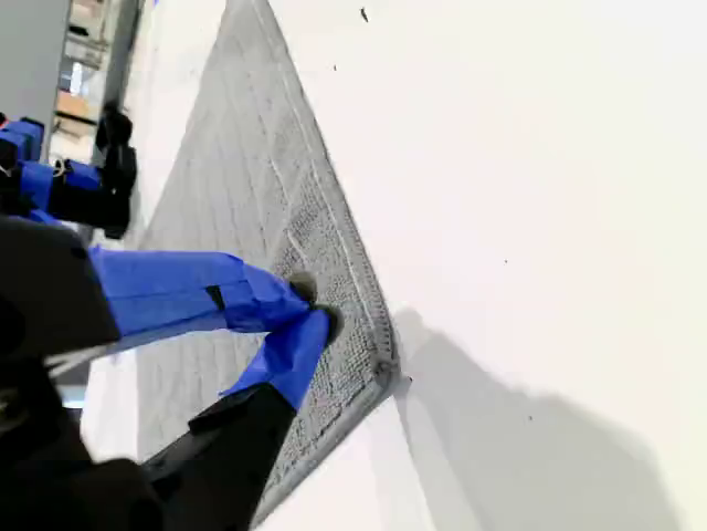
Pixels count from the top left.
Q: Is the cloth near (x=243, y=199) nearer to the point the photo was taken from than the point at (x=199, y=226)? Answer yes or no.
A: Yes.
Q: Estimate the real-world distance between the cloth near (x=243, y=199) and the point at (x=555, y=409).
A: Somewhere around 211 mm.
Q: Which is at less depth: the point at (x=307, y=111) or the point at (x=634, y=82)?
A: The closer one is the point at (x=634, y=82).
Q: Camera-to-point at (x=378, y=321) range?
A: The point at (x=378, y=321) sits about 161 mm away.
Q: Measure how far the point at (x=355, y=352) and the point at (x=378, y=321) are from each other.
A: The distance is about 15 mm.
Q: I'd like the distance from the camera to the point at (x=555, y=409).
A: That's 110 mm.
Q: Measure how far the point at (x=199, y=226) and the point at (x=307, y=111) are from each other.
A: Just about 151 mm.
